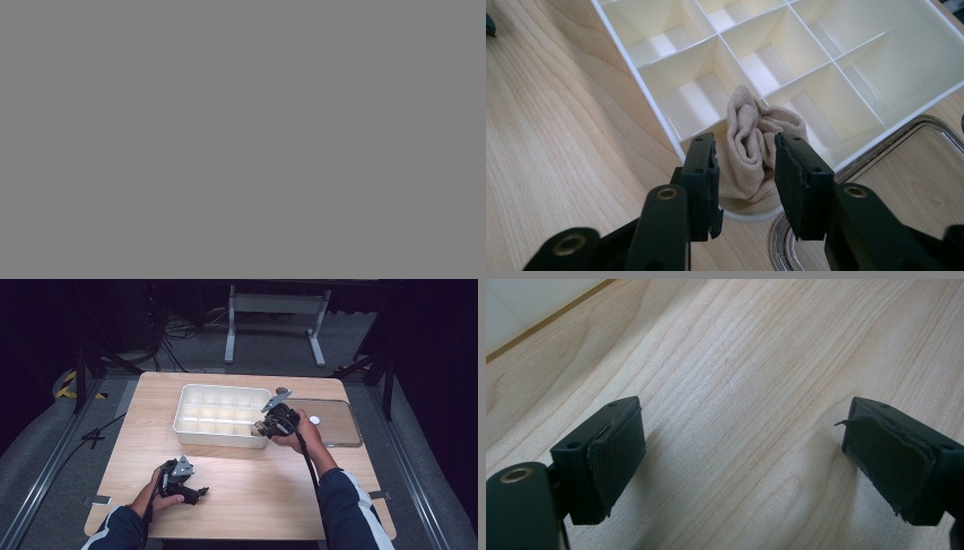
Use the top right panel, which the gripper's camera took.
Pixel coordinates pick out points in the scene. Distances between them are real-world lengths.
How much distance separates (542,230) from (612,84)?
0.390 feet

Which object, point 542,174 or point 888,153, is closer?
point 542,174

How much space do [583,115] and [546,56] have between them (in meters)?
0.07

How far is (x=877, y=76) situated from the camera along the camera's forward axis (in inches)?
8.63

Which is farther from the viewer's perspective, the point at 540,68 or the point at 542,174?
the point at 540,68

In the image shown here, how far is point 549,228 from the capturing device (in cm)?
16.9

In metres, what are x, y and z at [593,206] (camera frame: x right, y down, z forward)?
(-0.095, 0.051, 0.176)

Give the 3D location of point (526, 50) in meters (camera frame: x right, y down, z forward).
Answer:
(-0.170, -0.073, 0.208)

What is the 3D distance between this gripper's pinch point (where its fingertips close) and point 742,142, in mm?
27

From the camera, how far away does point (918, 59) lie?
0.18m

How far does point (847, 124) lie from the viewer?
195 mm

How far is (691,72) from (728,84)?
32 mm

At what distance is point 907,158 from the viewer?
213 millimetres

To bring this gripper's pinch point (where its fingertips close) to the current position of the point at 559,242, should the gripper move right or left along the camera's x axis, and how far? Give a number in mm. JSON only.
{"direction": "left", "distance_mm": 45}

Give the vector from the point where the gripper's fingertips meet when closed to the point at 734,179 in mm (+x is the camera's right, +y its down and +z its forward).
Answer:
(-3, 18, 27)

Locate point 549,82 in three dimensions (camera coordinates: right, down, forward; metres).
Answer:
(-0.145, -0.043, 0.201)

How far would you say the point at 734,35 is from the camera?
190 mm

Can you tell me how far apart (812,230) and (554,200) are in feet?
0.59

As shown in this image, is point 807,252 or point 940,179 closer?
point 807,252

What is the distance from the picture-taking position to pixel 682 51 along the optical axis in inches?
6.71

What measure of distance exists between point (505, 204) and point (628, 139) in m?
0.09

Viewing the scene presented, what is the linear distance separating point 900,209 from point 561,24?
333 millimetres

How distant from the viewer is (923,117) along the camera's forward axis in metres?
0.23

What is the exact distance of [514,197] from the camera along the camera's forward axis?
173 millimetres

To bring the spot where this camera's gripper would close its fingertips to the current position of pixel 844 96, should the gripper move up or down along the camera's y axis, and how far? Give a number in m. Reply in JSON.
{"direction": "up", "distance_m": 0.036}
